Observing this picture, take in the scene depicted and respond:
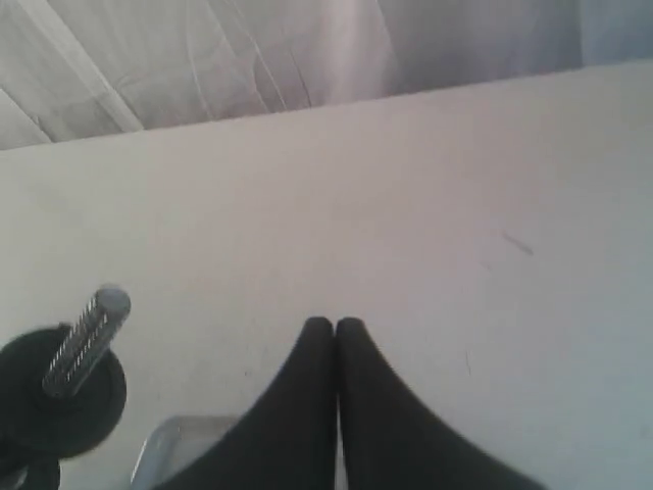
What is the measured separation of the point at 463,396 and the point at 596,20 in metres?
0.492

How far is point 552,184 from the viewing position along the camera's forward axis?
526mm

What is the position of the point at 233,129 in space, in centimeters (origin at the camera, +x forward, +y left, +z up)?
(76.9, 14.0, 14.2)

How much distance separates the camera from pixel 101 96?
92.8 cm

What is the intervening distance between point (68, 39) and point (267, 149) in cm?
42.4

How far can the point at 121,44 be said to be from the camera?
83.0 cm

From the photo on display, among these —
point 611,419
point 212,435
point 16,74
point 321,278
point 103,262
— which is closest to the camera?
point 611,419

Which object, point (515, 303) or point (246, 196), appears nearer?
point (515, 303)

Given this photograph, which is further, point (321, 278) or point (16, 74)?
point (16, 74)

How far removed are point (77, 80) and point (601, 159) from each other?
2.786 feet

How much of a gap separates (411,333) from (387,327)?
0.079 feet

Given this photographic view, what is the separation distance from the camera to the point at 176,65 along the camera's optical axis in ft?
2.737

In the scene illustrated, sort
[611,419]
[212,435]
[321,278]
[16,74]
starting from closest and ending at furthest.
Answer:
[611,419] < [212,435] < [321,278] < [16,74]

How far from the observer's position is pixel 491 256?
19.27 inches

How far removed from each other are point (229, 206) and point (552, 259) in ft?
1.263

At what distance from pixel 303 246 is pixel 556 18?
0.425 metres

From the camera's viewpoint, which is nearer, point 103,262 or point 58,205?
point 103,262

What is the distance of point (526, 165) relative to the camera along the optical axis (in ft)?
1.809

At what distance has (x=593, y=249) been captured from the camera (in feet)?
1.522

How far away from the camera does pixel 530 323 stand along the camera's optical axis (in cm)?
43.6

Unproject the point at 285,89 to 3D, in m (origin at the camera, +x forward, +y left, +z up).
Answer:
(0.816, 0.065, 0.215)

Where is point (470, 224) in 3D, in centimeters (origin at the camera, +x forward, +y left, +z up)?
(52.3, -15.1, -0.2)

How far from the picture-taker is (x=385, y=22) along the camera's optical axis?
0.698m
